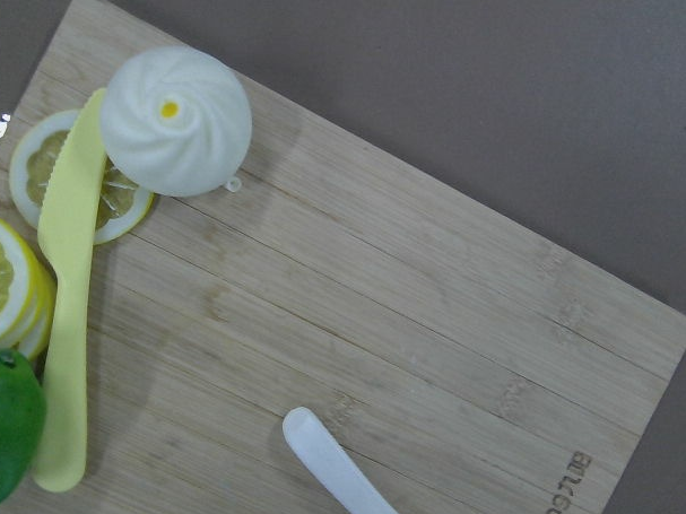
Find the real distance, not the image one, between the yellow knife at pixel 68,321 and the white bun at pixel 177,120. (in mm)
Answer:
97 mm
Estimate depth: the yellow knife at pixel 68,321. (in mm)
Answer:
217 mm
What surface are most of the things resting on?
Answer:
A wooden cutting board
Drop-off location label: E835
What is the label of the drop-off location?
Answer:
E835
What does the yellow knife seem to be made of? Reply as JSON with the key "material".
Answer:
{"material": "plastic"}
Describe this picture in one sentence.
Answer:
A yellow knife, a white bun-shaped item with a swirled top, lemon slices, part of a green object and a white handle-like item are seen from above on a board.
